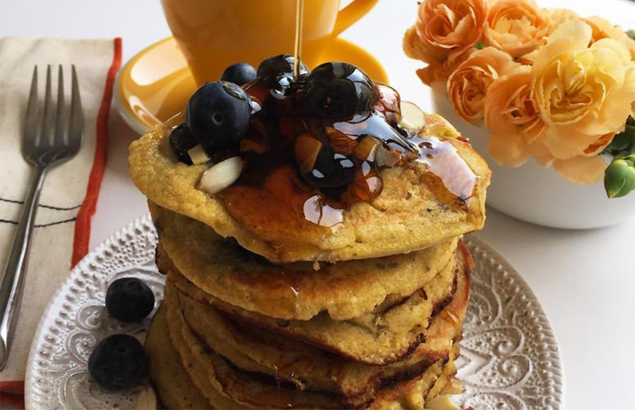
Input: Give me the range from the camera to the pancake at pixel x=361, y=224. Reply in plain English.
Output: The pancake at pixel x=361, y=224 sits 314 millimetres from the camera.
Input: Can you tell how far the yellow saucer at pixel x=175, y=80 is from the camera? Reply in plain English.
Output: As far as I can tell, the yellow saucer at pixel x=175, y=80 is 532 millimetres from the camera.
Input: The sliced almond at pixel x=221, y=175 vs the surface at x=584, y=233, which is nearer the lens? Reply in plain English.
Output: Out of the sliced almond at pixel x=221, y=175 and the surface at x=584, y=233, closest to the camera is the sliced almond at pixel x=221, y=175.
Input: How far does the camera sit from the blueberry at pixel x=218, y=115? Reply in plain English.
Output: Relative to the camera, the blueberry at pixel x=218, y=115 sits at a depth of 316 millimetres.
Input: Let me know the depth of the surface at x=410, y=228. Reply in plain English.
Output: In camera coordinates, the surface at x=410, y=228 has a depth of 316 millimetres.
